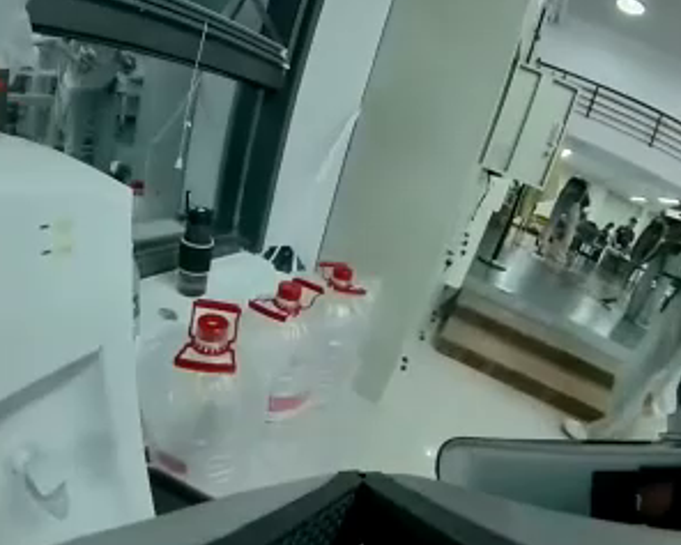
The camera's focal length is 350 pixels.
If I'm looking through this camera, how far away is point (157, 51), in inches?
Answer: 29.0 in.
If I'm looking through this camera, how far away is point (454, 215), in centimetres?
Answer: 105.0 cm.
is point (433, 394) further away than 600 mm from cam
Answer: Yep.
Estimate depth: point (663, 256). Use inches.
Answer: 99.8 in.
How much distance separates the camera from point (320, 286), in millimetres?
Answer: 1001 mm.
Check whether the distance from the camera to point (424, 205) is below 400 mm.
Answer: Nope.
